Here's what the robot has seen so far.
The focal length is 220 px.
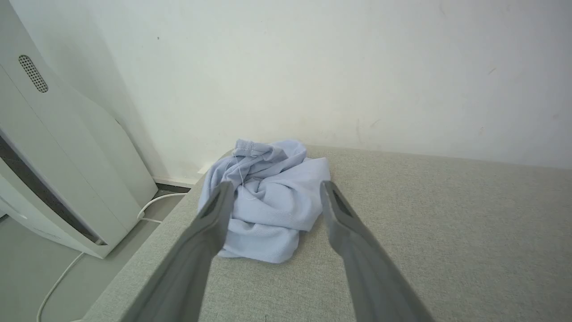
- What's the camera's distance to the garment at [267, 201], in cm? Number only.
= 26
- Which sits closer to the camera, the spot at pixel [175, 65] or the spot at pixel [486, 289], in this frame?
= spot at pixel [486, 289]
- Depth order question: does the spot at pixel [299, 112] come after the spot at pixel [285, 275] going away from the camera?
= Yes.
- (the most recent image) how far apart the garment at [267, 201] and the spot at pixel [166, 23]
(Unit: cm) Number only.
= 58
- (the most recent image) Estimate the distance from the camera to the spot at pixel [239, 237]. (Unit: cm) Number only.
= 24
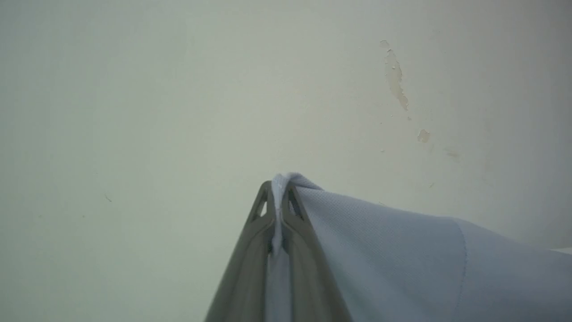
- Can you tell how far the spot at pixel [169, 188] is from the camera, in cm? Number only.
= 29
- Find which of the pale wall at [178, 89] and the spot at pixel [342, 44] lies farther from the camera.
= spot at pixel [342, 44]
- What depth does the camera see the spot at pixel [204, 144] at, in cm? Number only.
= 31
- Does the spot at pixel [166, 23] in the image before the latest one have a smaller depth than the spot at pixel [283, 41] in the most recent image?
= No.
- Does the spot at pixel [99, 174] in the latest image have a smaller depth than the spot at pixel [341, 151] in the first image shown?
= Yes.
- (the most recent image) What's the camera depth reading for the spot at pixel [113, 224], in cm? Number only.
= 27
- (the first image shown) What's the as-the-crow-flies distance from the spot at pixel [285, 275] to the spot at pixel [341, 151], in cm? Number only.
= 28
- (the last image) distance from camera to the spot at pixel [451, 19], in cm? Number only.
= 37
